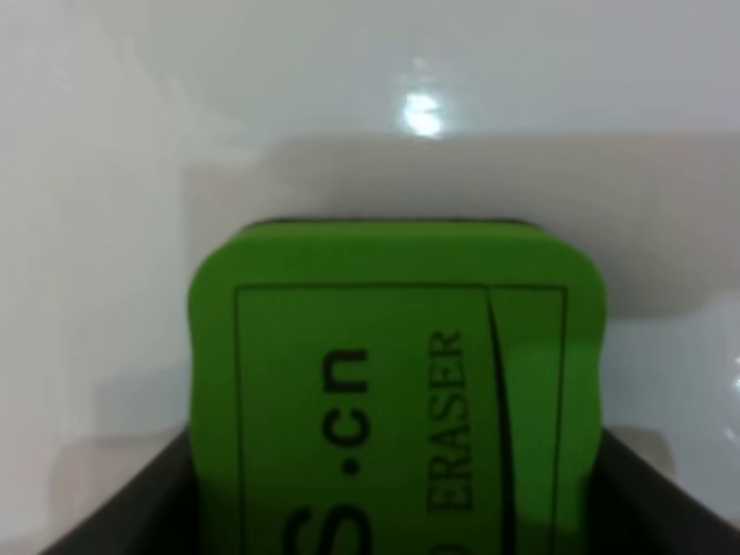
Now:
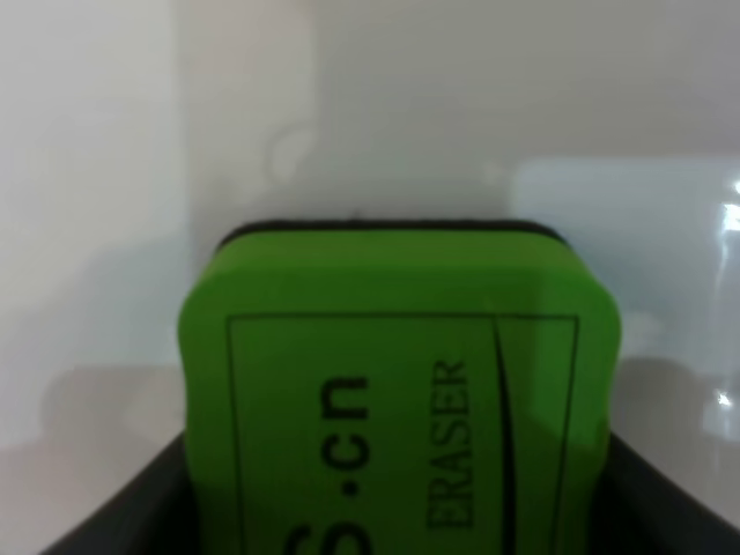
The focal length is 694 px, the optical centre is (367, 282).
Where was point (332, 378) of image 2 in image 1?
moved
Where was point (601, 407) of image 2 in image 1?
moved
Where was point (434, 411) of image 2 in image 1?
moved
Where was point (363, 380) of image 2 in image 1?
moved
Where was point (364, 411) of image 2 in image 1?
moved
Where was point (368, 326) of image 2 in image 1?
moved
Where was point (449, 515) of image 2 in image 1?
moved
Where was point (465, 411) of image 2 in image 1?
moved
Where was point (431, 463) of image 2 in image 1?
moved
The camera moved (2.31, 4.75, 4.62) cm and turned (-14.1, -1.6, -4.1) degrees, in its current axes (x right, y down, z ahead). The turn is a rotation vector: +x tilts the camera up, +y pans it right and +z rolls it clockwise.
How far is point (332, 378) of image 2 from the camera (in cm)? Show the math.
In image 1: it moved, so can't triangulate
Depth ≈ 9.0 cm
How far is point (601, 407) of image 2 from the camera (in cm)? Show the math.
In image 1: it moved, so can't triangulate
Depth ≈ 9.2 cm
